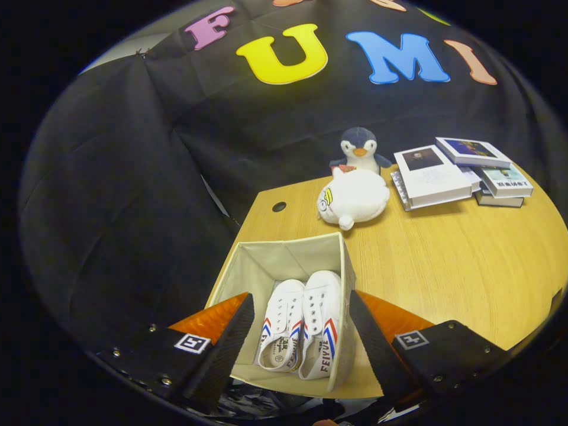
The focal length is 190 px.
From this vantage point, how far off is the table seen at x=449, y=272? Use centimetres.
27.1 cm
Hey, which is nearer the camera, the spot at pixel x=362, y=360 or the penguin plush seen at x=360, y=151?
The spot at pixel x=362, y=360
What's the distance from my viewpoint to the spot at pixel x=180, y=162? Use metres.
0.825 m
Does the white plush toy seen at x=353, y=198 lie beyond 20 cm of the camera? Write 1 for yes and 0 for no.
1
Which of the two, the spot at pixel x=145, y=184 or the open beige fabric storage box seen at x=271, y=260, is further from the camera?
The spot at pixel x=145, y=184
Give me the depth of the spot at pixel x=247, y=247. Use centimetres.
35.0 cm
